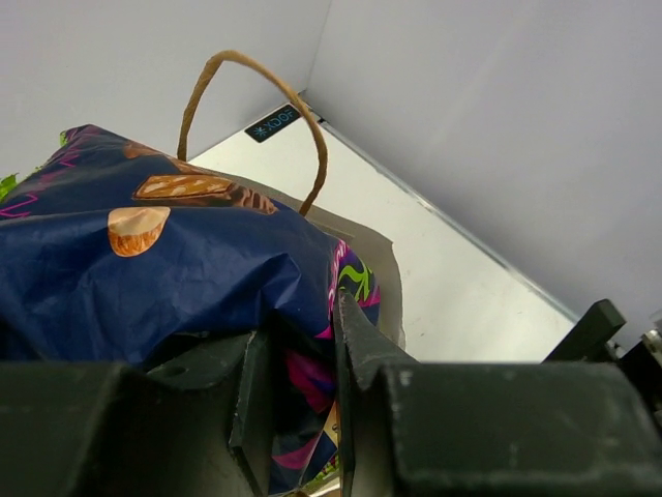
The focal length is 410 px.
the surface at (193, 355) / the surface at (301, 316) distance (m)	0.026
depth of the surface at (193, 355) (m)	0.085
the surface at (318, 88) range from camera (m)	0.718
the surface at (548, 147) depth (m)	0.543
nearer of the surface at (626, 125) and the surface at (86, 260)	surface at (86, 260)
